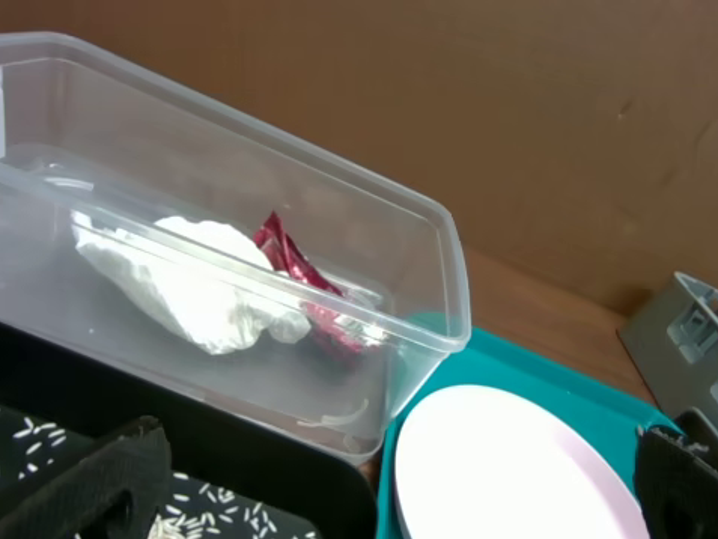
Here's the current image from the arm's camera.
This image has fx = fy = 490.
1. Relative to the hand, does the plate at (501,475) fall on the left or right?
Horizontally, the plate at (501,475) is offset from the gripper to the right.
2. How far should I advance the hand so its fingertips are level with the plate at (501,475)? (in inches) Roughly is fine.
To be level with the plate at (501,475), the gripper must still advance 6 inches.
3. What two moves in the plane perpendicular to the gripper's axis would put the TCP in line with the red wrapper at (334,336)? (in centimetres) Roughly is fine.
The in-plane displacement from the gripper axis to the red wrapper at (334,336) amounts to 3 centimetres to the left and 6 centimetres down.
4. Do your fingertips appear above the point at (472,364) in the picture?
No.
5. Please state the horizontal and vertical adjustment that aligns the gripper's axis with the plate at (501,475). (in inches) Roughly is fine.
The in-plane displacement from the gripper axis to the plate at (501,475) amounts to 3 inches to the right and 8 inches down.
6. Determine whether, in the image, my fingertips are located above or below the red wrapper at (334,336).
The fingertips appear below the red wrapper at (334,336) in the image.
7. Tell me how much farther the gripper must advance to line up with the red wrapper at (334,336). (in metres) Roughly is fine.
Along the tool axis, the red wrapper at (334,336) sits beyond the tool tip by 0.14 metres.
